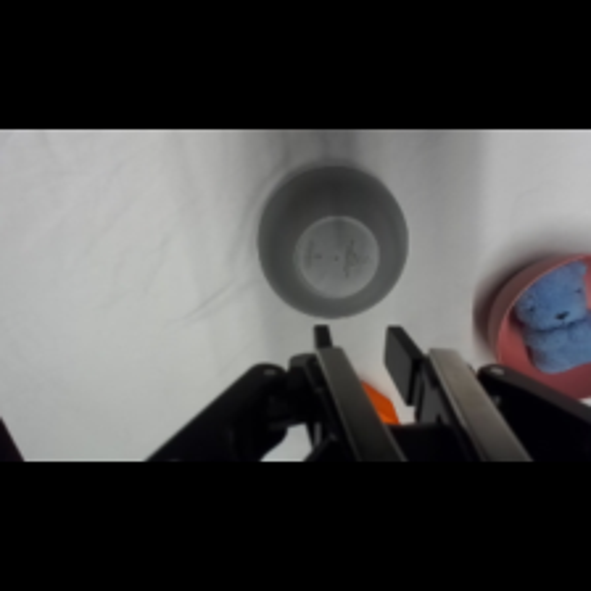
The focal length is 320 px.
From where the picture was taken, the grey bowl is about 0.321 meters away.
Edge to edge, the grey bowl spans 0.161 meters.
